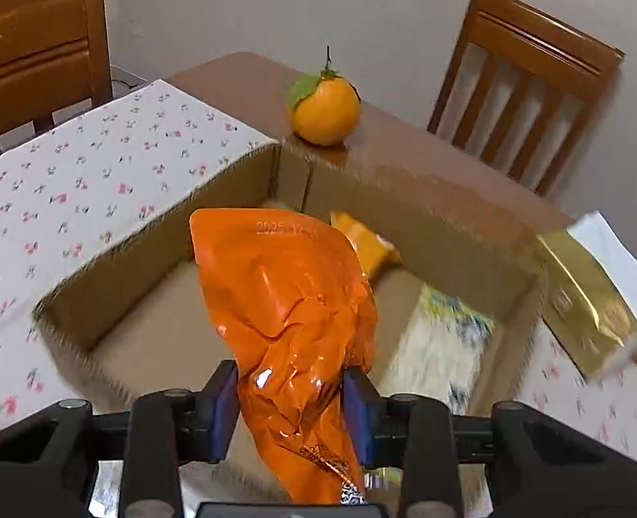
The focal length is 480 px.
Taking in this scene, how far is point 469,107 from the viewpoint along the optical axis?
1.083 meters

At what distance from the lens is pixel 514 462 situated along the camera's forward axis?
0.069 metres

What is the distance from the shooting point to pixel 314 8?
4.072ft

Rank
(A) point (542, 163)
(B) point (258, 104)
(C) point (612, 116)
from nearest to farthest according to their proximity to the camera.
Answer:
(B) point (258, 104), (C) point (612, 116), (A) point (542, 163)

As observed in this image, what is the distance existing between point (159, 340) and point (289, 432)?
0.205 m

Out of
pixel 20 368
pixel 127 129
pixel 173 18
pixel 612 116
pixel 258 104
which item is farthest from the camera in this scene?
pixel 173 18

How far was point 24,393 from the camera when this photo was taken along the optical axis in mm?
266

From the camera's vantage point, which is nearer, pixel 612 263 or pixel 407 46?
pixel 612 263

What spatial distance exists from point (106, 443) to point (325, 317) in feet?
0.245

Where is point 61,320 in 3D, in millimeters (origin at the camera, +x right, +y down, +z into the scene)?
(-151, 36, 251)

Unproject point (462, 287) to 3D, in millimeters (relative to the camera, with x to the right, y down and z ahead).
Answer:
(117, 23, 374)

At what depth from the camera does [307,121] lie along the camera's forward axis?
0.493m

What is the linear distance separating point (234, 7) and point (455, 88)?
782 millimetres

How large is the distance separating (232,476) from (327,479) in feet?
0.295

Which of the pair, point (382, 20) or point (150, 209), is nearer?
point (150, 209)

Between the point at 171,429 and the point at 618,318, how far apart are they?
383 mm

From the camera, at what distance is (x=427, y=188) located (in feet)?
1.672

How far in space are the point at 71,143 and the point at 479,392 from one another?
1.498ft

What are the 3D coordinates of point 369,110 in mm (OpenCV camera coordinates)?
(68, -195, 605)

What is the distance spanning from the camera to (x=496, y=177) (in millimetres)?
559

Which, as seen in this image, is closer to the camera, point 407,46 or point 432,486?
point 432,486

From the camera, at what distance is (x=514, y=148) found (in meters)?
1.094

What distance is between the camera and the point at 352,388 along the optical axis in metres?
0.120
